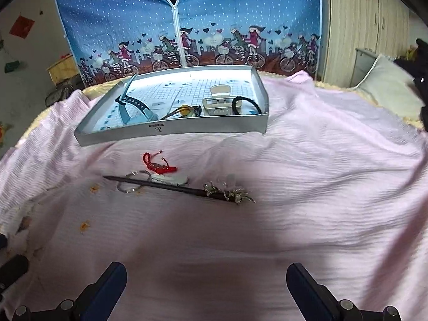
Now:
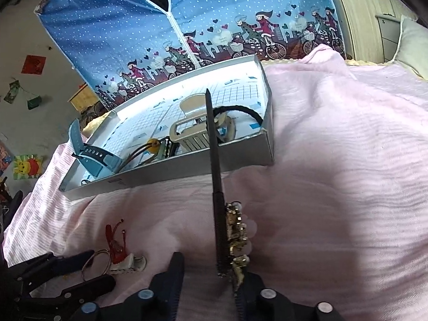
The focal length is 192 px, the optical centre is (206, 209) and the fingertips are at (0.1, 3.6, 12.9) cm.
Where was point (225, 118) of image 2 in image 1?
[242, 103]
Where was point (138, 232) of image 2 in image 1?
[178, 159]
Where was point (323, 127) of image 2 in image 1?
[295, 120]
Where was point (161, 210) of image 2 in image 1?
[199, 146]
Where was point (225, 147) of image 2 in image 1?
[246, 117]
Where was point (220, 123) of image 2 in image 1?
[240, 105]
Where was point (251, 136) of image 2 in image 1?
[259, 114]
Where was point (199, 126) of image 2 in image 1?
[225, 104]
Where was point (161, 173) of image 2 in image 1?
[192, 127]
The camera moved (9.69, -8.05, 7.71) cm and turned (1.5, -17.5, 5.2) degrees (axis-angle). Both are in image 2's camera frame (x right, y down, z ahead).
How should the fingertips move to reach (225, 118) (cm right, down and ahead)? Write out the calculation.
Match in image 1: (242, 103)
Lens distortion: noticeable, but triangulation still works here
Without the rotation = (242, 103) rotated by (-1.5, 17.5, -5.2) degrees = (296, 93)
Parallax in x = 296 - 225 = 71 px
Pixels from centre = 296 - 206 = 90 px
Depth = (focal length * move right - pixels from centre * move ahead) / parallax = (192 * 9.69 - 90 * 7.71) / 71 = (1860.48 - 693.9) / 71 = 1166.58 / 71 = 16.4 cm
Right of the camera: about 1.7 cm
Down from the camera: about -8.5 cm
Offset = (right, down, depth) - fingertips = (1.7, -8.5, 16.4) - (0.1, 3.6, 12.9) = (1.6, -12.1, 3.5) cm
Between the fingers? no
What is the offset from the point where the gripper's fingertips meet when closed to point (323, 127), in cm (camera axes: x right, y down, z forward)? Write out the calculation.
Match in image 1: (295, 120)
Lens distortion: too large to triangulate
Depth by eye: about 13.4 cm
Right of the camera: about 10.3 cm
Down from the camera: about -7.2 cm
Offset = (right, down, depth) - fingertips = (10.3, -7.2, 13.4) - (0.1, 3.6, 12.9) = (10.2, -10.8, 0.5) cm
Between the fingers? no
